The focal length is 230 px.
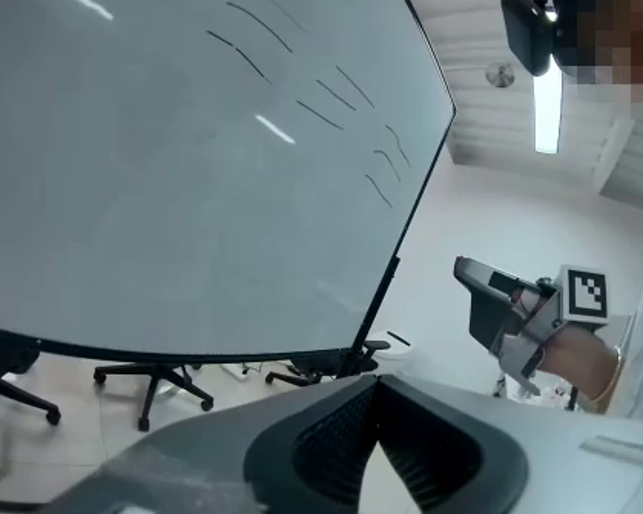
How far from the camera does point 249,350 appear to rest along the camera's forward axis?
43.3 cm

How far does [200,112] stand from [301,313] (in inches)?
15.79

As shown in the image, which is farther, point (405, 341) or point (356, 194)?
point (405, 341)

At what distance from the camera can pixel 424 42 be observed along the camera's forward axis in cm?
45.1

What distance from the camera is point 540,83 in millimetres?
790

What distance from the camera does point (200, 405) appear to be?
1.016 m

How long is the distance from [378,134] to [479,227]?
2238mm

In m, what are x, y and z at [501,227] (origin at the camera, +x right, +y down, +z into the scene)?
(1.848, -0.307, 1.945)

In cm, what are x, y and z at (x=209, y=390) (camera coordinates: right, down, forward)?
(-62.8, 71.4, 114.3)

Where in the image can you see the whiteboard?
(151, 121)

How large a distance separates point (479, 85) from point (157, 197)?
2.449 m

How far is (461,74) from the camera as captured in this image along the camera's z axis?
148.3cm

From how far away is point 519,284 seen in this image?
202 millimetres

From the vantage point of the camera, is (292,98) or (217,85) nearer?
(217,85)

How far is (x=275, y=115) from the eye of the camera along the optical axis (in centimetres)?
32.9

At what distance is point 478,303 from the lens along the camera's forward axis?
258 mm

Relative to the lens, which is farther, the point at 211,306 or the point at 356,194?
the point at 356,194

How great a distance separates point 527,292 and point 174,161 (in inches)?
17.99
